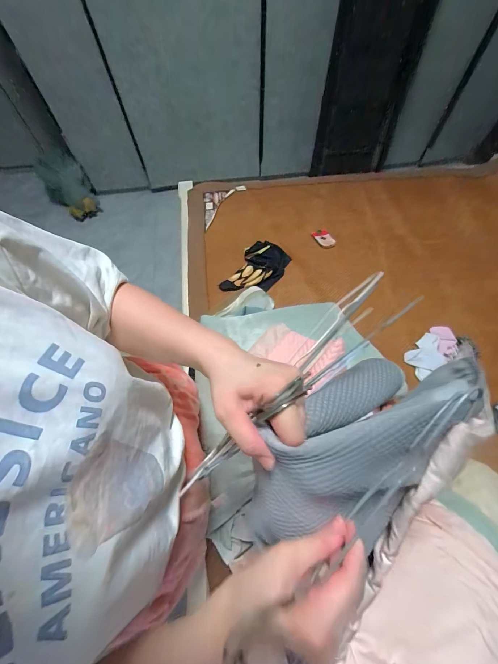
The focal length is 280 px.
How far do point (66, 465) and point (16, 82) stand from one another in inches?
89.19

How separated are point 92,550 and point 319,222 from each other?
117.1cm

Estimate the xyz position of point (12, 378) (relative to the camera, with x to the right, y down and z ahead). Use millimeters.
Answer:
(-158, 31, 189)

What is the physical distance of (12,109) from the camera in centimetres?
152.3

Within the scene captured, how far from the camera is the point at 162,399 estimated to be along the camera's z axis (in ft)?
1.17

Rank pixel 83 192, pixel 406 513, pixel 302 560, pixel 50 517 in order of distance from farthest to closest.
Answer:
pixel 83 192
pixel 406 513
pixel 302 560
pixel 50 517

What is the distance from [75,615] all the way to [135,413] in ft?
0.46

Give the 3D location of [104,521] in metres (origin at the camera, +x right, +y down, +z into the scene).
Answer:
(-0.114, 0.149, 0.223)

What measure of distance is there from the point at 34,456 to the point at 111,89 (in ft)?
7.33

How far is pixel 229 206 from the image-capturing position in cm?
121.2

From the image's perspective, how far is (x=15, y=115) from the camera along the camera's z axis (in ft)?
5.16

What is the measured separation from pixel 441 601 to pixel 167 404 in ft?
1.87

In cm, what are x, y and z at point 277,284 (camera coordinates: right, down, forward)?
(10.4, -17.7, 105.2)

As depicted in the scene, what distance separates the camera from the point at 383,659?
1.460ft

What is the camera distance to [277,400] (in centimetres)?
22.7

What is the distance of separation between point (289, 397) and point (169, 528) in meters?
0.22

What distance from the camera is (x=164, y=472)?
1.011ft

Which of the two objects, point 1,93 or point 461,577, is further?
point 1,93

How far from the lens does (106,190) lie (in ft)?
6.76

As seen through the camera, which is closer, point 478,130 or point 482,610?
point 482,610

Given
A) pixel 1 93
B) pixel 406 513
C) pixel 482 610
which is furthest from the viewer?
pixel 1 93

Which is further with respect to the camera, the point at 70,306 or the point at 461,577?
the point at 461,577

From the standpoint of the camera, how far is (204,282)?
1369mm
